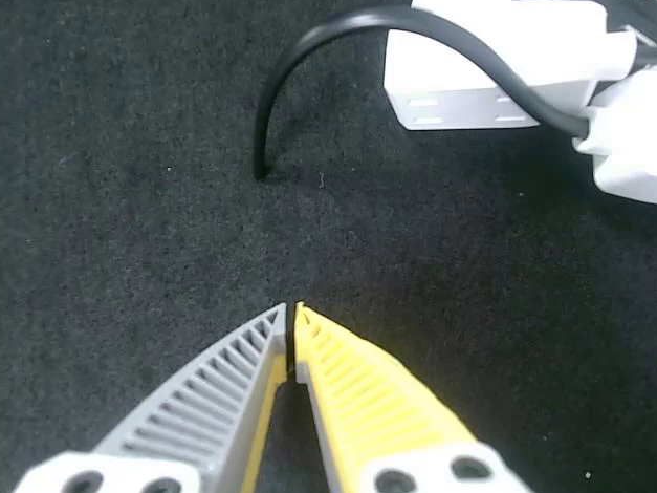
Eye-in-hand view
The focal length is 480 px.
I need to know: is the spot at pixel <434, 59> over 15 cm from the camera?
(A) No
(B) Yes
A
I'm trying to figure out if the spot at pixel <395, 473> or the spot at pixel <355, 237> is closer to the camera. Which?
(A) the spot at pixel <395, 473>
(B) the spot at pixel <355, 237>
A
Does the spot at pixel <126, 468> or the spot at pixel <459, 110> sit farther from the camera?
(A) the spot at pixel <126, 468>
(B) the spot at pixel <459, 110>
B
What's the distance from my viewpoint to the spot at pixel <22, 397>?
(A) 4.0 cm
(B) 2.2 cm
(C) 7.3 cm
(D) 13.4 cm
D
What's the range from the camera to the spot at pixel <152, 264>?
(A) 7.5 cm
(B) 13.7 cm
B
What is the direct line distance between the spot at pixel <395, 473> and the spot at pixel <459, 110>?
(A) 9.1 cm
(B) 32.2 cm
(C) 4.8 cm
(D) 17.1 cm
A
